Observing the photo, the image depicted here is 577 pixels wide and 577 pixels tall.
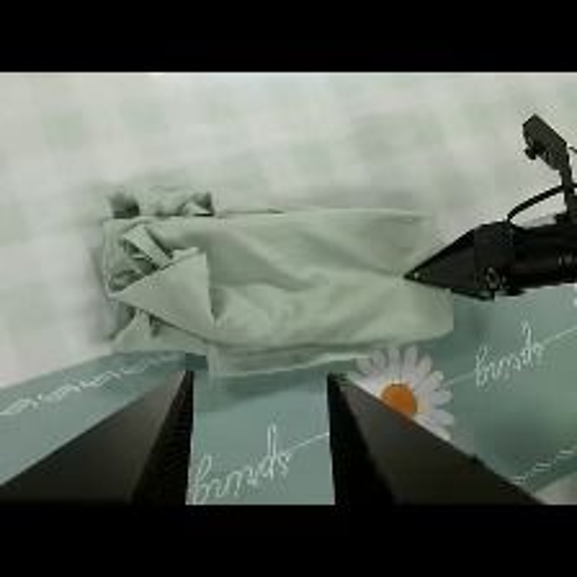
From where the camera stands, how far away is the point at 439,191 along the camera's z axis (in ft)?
2.246

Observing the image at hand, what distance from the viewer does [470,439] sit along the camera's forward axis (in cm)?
60.9

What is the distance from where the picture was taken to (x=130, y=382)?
0.523 meters

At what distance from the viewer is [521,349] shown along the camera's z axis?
2.158 feet

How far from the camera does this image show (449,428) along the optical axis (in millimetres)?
605

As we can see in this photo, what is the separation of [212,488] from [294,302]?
18.6 cm

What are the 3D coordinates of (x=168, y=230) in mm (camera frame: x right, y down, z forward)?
(-92, -63, 573)

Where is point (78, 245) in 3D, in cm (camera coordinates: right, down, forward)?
(-16.7, -4.6, 54.3)

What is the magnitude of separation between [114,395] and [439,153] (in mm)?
445

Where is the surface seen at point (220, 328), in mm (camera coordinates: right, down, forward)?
(-44, 27, 562)

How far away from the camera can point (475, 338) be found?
643 mm

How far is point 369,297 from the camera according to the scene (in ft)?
2.030

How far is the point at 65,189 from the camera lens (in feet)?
1.820

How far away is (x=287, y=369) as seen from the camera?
57.0 centimetres

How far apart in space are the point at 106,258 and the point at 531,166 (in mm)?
510

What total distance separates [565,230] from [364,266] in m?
0.191

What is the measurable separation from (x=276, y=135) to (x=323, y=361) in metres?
0.241

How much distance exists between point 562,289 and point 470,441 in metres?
0.220
